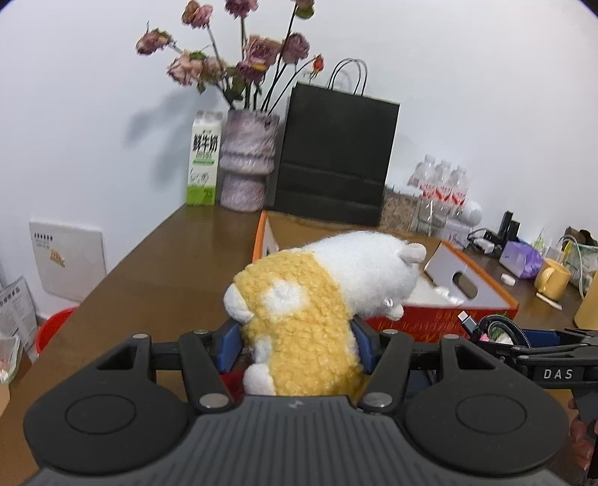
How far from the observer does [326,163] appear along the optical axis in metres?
0.632

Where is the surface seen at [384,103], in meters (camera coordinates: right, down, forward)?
(0.207, -0.348, 0.573)

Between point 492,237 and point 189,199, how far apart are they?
0.959 metres

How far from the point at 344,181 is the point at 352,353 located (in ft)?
1.925

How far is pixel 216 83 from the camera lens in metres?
0.521

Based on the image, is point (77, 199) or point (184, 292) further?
point (77, 199)

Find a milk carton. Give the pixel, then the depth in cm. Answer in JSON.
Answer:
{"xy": [204, 161], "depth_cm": 62.8}

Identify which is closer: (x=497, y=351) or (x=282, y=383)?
(x=282, y=383)

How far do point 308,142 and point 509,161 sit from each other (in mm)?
730

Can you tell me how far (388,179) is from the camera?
2.503 feet

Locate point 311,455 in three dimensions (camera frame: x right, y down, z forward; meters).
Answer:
(0.003, 0.038, 0.042)

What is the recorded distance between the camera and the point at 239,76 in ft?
1.737

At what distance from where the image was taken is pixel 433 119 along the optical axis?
27.12 inches

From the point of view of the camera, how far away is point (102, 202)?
744 millimetres

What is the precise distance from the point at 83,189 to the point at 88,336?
2.537ft

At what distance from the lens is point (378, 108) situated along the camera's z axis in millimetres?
580

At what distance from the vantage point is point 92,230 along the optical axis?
777mm

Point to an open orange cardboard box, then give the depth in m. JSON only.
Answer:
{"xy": [441, 318], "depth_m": 0.253}

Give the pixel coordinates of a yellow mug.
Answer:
(553, 279)

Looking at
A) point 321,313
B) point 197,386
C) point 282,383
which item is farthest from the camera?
point 321,313

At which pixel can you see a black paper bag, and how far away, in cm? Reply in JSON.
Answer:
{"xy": [336, 157], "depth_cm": 62.8}
